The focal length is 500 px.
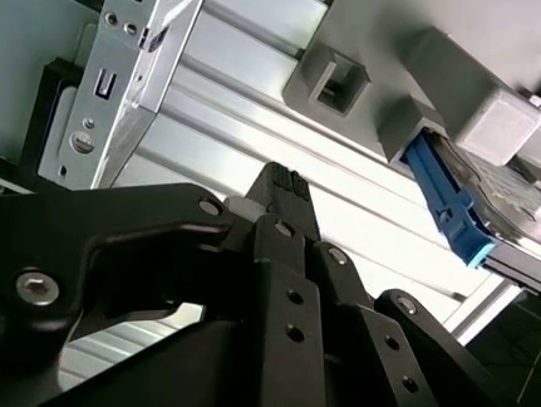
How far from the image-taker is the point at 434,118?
0.328 meters

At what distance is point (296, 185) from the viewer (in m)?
0.162

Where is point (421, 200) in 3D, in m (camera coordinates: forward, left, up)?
(0.402, -0.120, 0.002)

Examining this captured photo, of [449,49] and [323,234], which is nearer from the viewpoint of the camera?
[449,49]

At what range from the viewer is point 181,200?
112mm

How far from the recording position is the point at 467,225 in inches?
9.25

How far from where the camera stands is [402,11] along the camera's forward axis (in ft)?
1.075

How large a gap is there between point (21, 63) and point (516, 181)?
291 mm

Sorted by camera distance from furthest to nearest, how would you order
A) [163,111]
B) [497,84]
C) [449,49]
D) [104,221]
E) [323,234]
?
1. [323,234]
2. [163,111]
3. [449,49]
4. [497,84]
5. [104,221]

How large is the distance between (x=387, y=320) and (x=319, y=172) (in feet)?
0.961

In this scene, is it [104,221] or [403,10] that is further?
[403,10]

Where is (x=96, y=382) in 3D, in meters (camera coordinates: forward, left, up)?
(0.066, 0.024, -0.025)

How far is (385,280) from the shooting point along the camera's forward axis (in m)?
0.442

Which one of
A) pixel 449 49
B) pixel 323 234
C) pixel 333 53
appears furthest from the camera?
pixel 323 234

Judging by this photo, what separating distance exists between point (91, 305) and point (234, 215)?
47 millimetres

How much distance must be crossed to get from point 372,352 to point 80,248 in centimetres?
5.5

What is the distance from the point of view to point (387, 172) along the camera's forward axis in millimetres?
391

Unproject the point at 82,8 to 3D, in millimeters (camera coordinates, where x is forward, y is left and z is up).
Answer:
(184, 70, 72)

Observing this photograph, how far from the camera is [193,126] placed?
1.231ft

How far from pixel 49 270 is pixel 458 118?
196mm

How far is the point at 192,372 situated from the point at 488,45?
1.077 ft

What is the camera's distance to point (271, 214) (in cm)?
12.8

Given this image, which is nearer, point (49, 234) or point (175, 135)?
point (49, 234)
